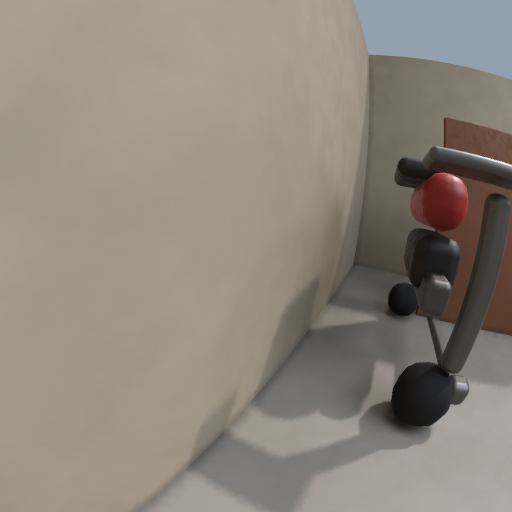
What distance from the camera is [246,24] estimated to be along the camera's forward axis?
345 mm

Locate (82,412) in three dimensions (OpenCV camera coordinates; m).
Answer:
(-0.229, 0.206, 0.230)

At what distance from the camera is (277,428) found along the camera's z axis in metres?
0.640

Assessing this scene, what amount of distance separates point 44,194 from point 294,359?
40.66 inches

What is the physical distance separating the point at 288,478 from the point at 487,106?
11.100ft

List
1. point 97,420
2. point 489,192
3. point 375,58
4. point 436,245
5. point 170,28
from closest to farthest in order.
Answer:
point 170,28
point 97,420
point 436,245
point 489,192
point 375,58

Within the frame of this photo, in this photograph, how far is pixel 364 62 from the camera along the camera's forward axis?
5.701 feet

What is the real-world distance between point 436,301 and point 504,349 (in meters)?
1.088

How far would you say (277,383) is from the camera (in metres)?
0.848

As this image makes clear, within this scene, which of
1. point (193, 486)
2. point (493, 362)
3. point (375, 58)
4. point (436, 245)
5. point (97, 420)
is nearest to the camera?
point (97, 420)

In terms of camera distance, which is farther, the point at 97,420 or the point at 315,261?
the point at 315,261

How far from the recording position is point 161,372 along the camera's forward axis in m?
0.363

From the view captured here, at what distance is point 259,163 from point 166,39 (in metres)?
0.316

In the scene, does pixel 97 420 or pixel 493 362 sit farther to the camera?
pixel 493 362

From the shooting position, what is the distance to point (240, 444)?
57.2 centimetres

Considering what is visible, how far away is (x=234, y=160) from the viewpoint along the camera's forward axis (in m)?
0.428

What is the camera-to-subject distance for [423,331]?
123.7 cm

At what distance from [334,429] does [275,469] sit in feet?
0.786

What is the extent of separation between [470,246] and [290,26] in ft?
5.145

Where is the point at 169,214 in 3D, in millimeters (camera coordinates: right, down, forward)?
(-118, -57, 327)

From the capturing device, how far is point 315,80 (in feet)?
2.305

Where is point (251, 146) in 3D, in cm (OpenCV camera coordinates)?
(-0.9, -21.6, 46.5)

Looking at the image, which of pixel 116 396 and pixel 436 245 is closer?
pixel 116 396
